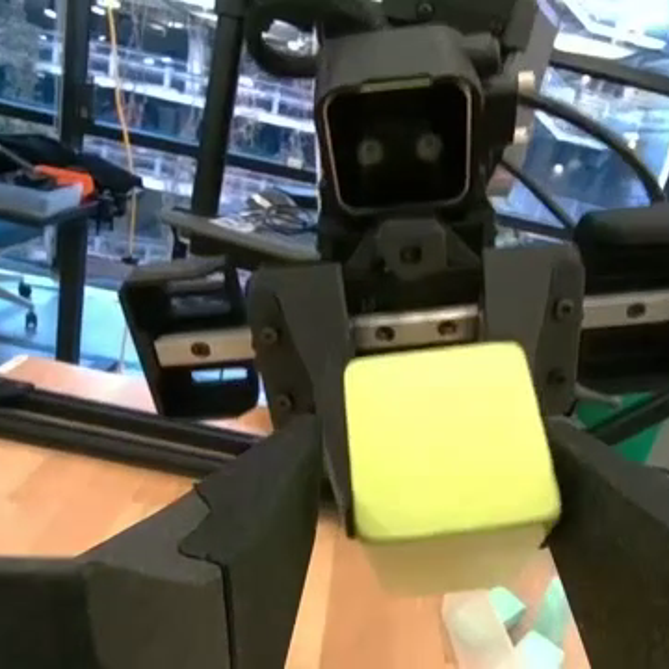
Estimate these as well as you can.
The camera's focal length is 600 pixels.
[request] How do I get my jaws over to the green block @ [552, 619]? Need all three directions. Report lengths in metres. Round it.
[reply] right by 0.13, down by 0.31, forward by 0.27
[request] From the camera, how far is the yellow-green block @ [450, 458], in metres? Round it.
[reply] 0.10
